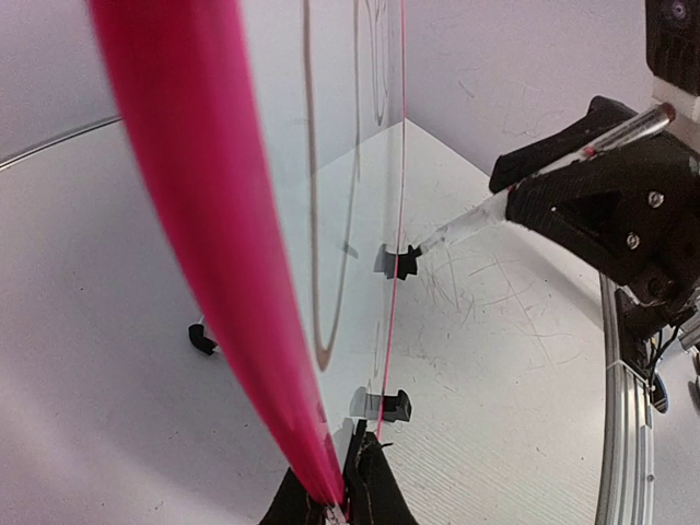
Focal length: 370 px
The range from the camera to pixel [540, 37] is 20 inches.
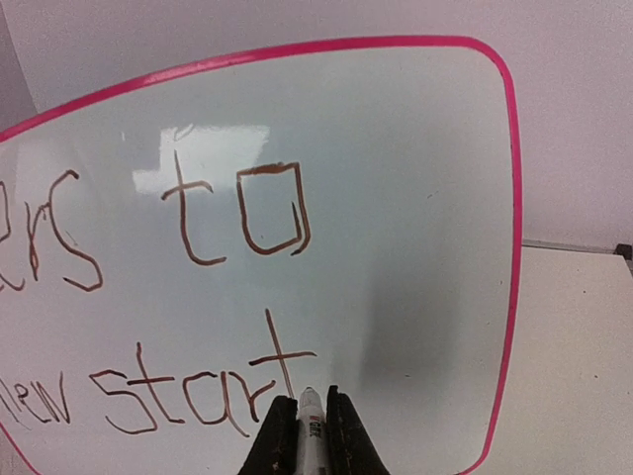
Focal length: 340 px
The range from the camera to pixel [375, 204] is 6 inches.
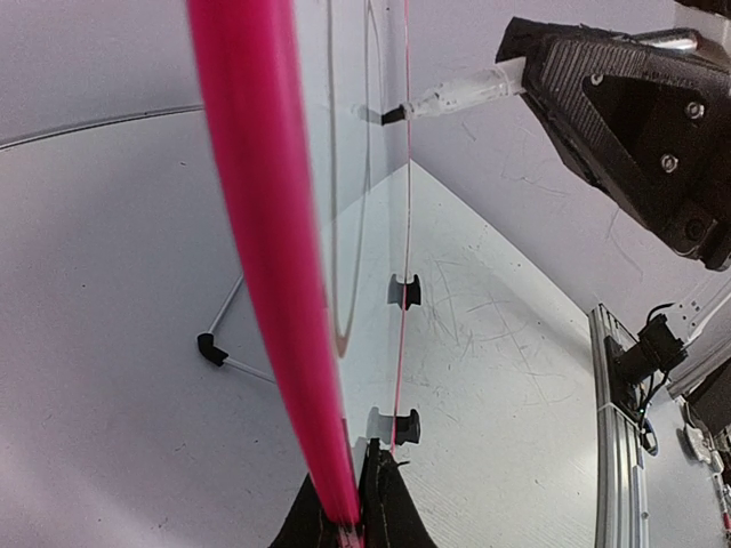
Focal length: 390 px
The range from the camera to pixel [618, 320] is 28 inches.
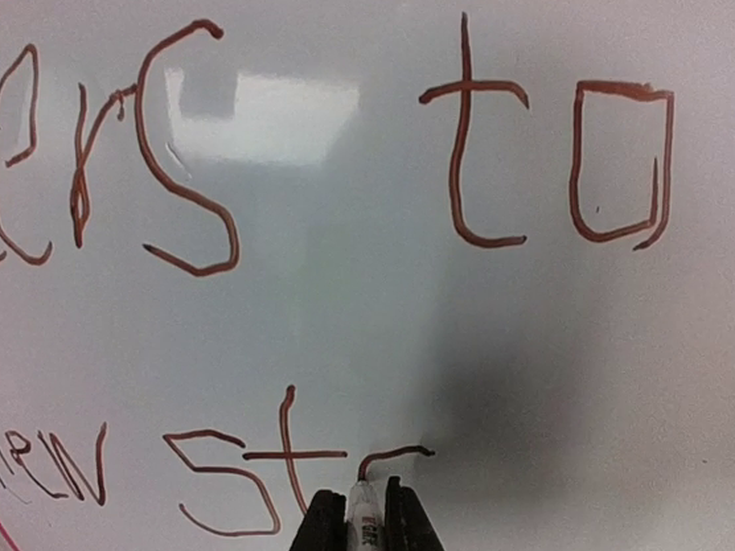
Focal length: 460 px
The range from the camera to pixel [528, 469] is 5 inches.
